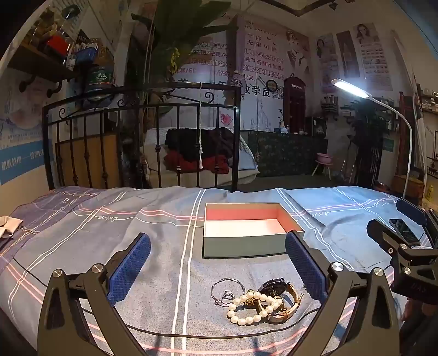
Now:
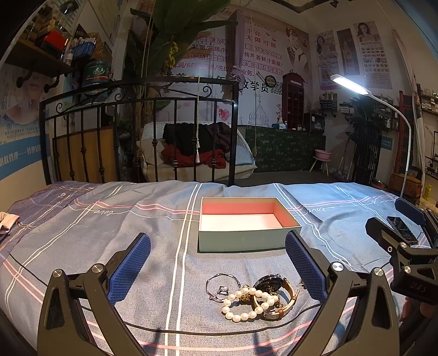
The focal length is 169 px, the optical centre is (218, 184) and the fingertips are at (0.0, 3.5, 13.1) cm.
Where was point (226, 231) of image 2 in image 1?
[230, 237]
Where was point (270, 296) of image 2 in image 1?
[275, 300]
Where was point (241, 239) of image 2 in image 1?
[246, 244]
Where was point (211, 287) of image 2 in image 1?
[216, 292]
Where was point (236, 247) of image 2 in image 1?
[241, 252]
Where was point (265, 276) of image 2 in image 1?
[269, 281]
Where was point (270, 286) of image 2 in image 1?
[274, 290]
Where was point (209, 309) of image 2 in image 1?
[215, 314]
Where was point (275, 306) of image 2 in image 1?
[279, 309]
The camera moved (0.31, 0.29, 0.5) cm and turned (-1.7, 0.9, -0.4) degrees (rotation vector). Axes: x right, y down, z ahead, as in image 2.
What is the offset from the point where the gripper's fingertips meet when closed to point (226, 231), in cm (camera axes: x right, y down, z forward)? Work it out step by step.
Same point in image 1: (230, 237)
Lens distortion: small
With the camera's turn undone = (230, 237) rotated by (1.7, -0.9, 0.4) degrees = (227, 232)
Parallax in x = 227 - 226 = 1 px, too small to triangulate
Estimated depth: about 28.1 cm
Right of the camera: about 1.3 cm
Down from the camera: about 8.1 cm
Offset = (right, down, depth) - fingertips = (1.3, 8.1, 28.1) - (0.0, 3.5, 13.1) = (1.3, 4.6, 15.0) cm
Is that point where the fingertips would close? no
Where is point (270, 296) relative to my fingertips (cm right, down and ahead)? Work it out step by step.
Same point in image 1: (275, 300)
Lens distortion: too large to triangulate
Estimated depth: about 17.0 cm
Right of the camera: about 6.5 cm
Down from the camera: about 14.1 cm
Offset = (right, down, depth) - fingertips = (6.5, 14.1, 17.0) - (0.0, 3.5, 13.1) = (6.5, 10.6, 3.9) cm
Is that point where the fingertips would close? no
